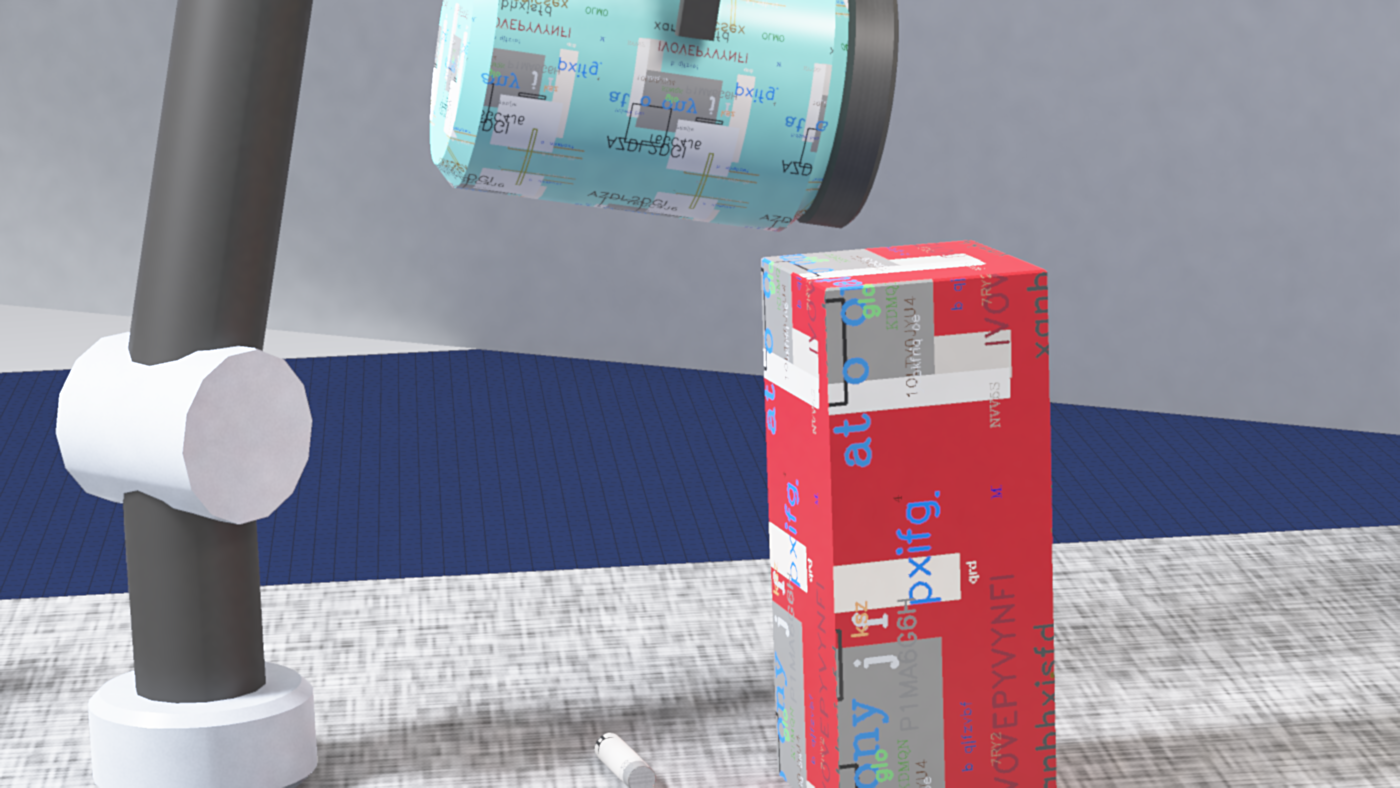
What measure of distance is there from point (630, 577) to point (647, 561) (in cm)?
293.4

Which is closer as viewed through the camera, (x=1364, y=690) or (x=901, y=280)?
(x=901, y=280)

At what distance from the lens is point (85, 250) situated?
642.2cm

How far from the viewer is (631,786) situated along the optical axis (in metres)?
1.345

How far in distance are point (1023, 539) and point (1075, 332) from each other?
411.3 centimetres

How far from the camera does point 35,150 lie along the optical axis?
6445 mm

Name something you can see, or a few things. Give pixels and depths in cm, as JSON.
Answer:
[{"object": "box", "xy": [910, 517], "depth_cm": 128.3}]

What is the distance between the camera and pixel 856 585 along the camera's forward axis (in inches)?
50.46

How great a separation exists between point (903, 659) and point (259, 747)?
233 millimetres

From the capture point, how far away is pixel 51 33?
6.376 m

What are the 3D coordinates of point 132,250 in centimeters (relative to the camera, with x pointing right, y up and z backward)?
(-94.0, 23.8, -636.3)

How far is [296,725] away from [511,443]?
392.4cm

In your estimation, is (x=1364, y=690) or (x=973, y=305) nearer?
(x=973, y=305)

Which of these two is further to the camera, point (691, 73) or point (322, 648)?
point (322, 648)

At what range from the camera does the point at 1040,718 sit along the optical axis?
4.296 feet

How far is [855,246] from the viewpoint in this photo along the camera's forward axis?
556.5cm

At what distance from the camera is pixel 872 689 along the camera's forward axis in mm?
1290

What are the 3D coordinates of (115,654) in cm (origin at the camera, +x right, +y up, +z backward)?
(-23.7, -10.6, -156.0)
